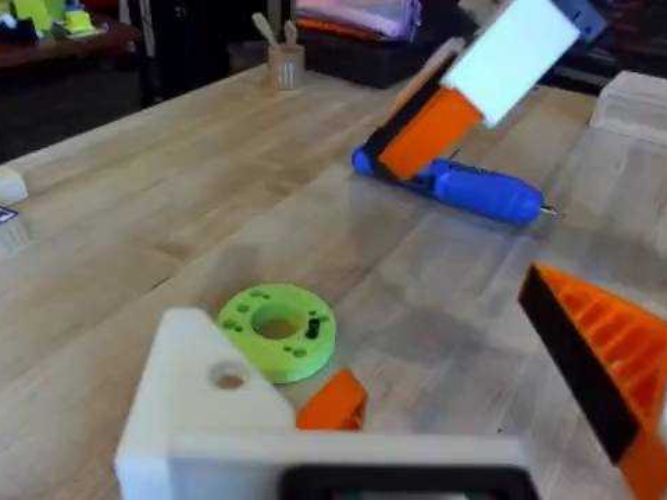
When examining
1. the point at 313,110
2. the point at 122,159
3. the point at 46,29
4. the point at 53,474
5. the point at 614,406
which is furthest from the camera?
the point at 46,29

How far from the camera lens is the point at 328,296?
0.431 metres

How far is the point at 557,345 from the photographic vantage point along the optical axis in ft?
0.510

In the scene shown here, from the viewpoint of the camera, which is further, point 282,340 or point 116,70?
point 116,70

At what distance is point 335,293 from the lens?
433 mm

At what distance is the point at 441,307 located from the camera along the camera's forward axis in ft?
1.412

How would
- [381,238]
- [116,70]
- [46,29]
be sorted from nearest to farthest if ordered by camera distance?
[381,238] < [46,29] < [116,70]

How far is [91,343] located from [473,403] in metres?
0.280

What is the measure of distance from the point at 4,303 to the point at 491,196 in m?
0.455

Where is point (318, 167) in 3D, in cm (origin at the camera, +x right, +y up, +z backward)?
(-1.8, 10.0, -61.3)

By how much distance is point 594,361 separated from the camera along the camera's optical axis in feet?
0.447

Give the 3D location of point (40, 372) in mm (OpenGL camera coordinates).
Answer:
(-208, -87, -343)

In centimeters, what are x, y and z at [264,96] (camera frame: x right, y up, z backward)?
(-10.9, 24.1, -79.0)

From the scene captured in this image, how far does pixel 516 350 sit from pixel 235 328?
0.701ft

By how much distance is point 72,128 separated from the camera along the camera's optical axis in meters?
2.397

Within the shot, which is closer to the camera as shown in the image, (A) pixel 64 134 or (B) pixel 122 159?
(B) pixel 122 159

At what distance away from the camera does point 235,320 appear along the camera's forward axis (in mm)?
373

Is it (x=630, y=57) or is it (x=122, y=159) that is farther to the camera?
(x=630, y=57)

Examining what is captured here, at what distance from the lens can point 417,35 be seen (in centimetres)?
82.4

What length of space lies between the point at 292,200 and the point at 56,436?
0.326 metres

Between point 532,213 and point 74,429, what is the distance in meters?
0.443

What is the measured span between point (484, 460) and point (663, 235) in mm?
556

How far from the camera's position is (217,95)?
30.74 inches
